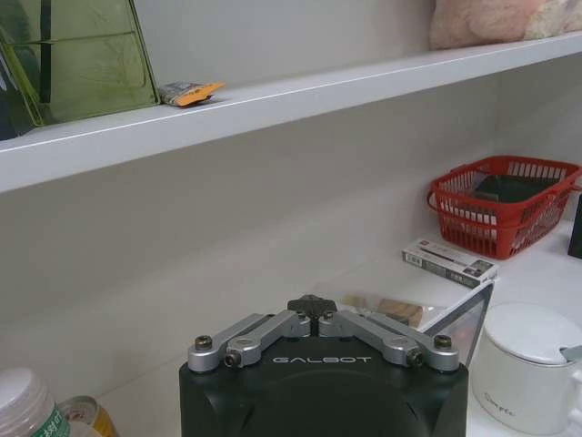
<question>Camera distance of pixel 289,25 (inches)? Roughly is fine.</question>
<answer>Depth: 18 inches.</answer>
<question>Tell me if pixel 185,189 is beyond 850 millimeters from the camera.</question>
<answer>no</answer>
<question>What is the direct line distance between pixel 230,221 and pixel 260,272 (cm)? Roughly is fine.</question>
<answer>It comes to 10 centimeters.</answer>
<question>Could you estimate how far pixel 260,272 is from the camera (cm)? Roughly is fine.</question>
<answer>The camera is 55 centimeters from pixel 260,272.</answer>
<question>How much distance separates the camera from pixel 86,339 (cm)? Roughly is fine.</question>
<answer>It's 44 centimeters away.</answer>
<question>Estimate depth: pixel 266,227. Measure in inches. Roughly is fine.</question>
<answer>That's 21 inches.</answer>
